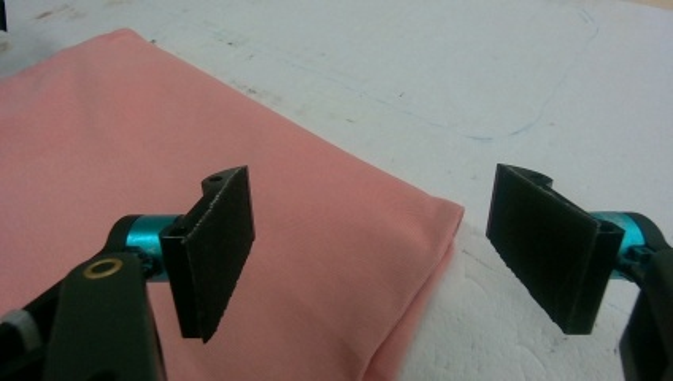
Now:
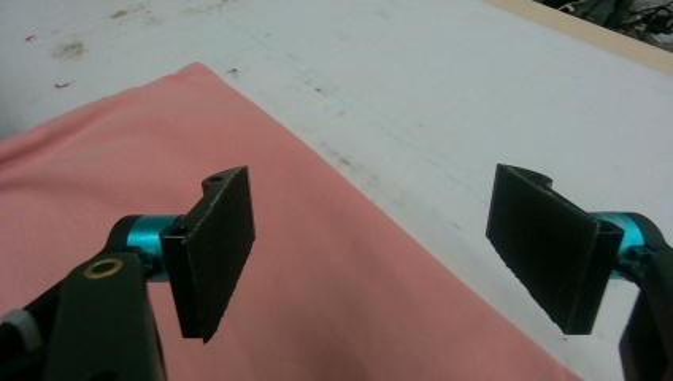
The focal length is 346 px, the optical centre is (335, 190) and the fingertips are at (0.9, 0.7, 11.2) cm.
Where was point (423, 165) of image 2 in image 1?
[322, 83]
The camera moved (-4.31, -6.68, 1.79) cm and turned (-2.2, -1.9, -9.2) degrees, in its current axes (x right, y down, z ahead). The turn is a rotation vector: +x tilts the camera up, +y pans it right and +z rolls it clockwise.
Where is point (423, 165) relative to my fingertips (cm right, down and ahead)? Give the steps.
In image 1: (322, 83)
Lens distortion: small
Corrected for the turn = (322, 83) rotated by (2.2, 1.9, 9.2) degrees = (352, 69)
Parallax in y = 69 - 165 = -96 px
Pixels from centre = 69 - 190 = -121 px
Depth = (focal length · move down - pixels from centre · move ahead) / parallax = (346 · (-6.68) - (-121) · 1.79) / (-96) = (-2311.28 - (-216.59)) / (-96) = -2094.69 / (-96) = 21.8 cm
Right of the camera = (x - centre x) · depth / focal length = (423 - 335) · 21.8 / 346 = 5.5 cm
Down from the camera = (y - centre y) · depth / focal length = (165 - 190) · 21.8 / 346 = -1.6 cm
Offset = (right, down, depth) - fingertips = (5.5, -1.6, 21.8) - (0.9, 0.7, 11.2) = (4.6, -2.3, 10.6) cm
Would closing now pinch that exact spot? no
